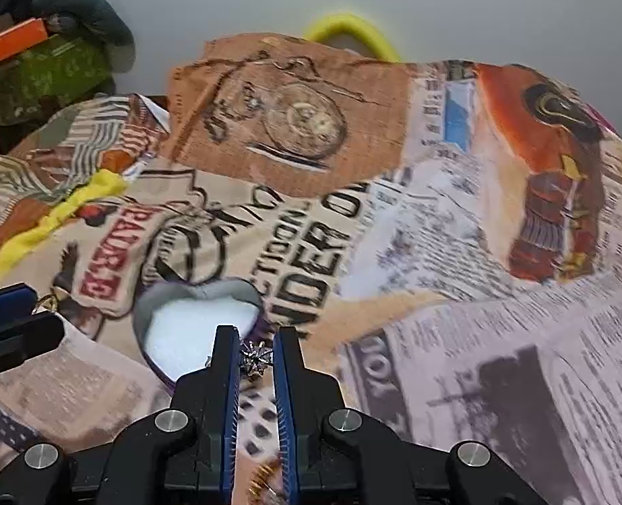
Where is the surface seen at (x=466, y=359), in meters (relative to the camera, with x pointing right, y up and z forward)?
(0.106, -0.071, 0.261)

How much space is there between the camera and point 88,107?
1.01m

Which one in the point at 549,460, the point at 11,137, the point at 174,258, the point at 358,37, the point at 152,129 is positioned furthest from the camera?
the point at 11,137

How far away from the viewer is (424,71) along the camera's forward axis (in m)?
0.74

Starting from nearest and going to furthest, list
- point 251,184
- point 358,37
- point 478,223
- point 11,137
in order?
point 478,223
point 251,184
point 358,37
point 11,137

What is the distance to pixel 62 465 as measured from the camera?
5.9cm

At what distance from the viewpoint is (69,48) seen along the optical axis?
1307mm

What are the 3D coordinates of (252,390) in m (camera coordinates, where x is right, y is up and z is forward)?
(-0.036, -0.089, 0.258)

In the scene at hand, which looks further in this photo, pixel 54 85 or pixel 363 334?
pixel 54 85

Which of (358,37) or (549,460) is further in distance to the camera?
(358,37)

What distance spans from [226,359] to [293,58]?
0.65m

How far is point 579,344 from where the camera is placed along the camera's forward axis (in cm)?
27.1

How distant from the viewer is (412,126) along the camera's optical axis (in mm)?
643

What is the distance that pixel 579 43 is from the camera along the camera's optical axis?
1043mm

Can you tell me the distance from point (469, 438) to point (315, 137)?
1.569ft

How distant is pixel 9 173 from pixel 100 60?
953 millimetres

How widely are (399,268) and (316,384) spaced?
0.837 feet

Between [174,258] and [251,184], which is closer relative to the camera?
[174,258]

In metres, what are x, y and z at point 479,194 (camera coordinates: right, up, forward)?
(0.189, 0.061, 0.434)

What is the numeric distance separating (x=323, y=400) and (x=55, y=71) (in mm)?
1703

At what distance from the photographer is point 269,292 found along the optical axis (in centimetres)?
34.8

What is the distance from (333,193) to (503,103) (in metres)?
0.41

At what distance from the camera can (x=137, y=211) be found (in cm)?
42.1
